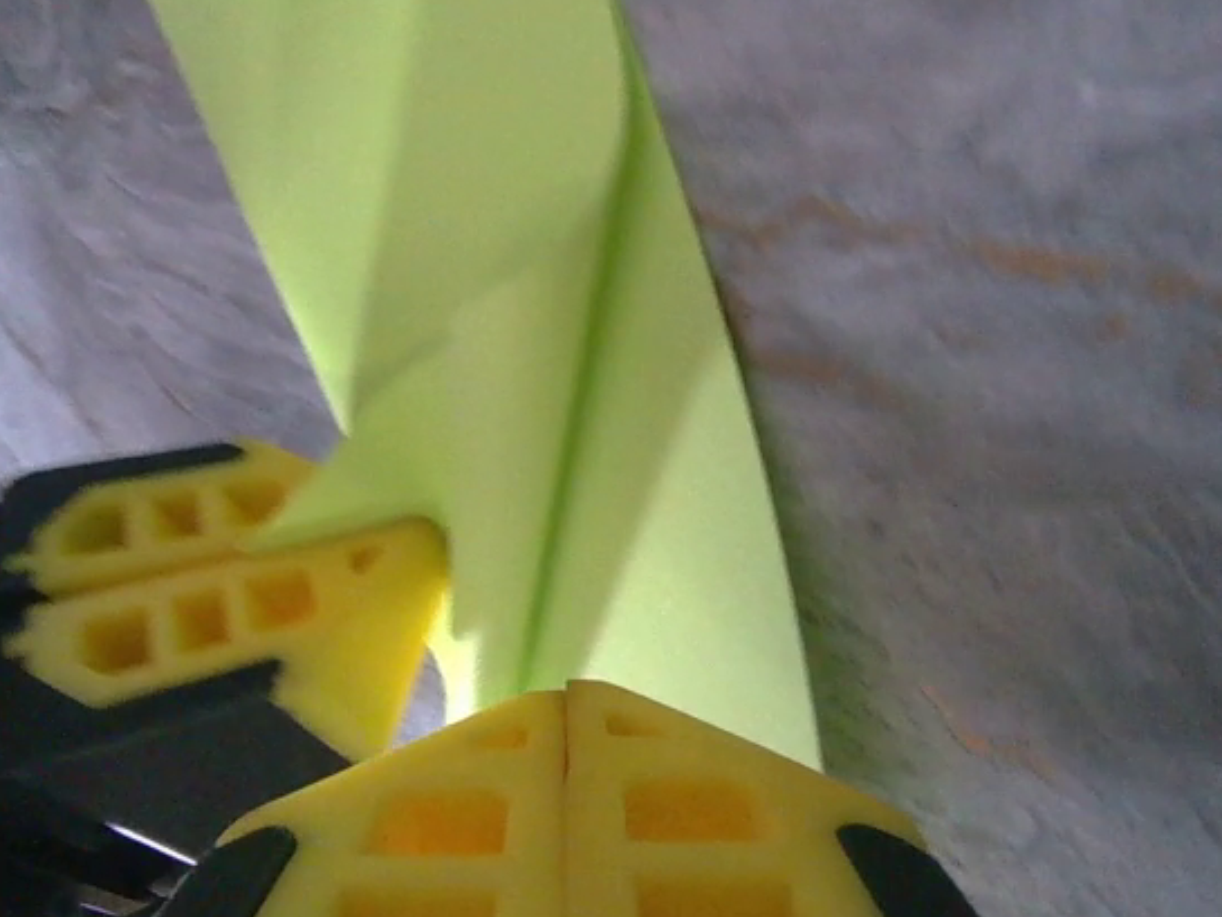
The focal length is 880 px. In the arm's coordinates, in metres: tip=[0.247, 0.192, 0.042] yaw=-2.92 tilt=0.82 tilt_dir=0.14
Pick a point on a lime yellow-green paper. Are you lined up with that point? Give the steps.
Lime yellow-green paper: pixel (411, 68)
Spot straight below the gripper: (728, 617)
Offset right in the image ≈ -0.056 m
Offset up in the image ≈ 0.066 m
Image right, in the arm's axes = (cos(yaw), sin(yaw)) = (cos(-2.92), sin(-2.92)) = (-0.976, -0.220)
Image up, in the arm's axes = (-sin(yaw), cos(yaw)) = (0.220, -0.976)
Move = offset right × image right + offset up × image up = -0.056 × (-0.976, -0.220) + 0.066 × (0.220, -0.976) = (0.069, -0.052) m
Goal = tip + move = (0.247, 0.192) + (0.069, -0.052) = (0.316, 0.140) m
Distance to move = √(0.069² + (-0.052)²) = 0.086 m
Lined up (within 0.02 m)? 0.086 ≥ 0.02, so no
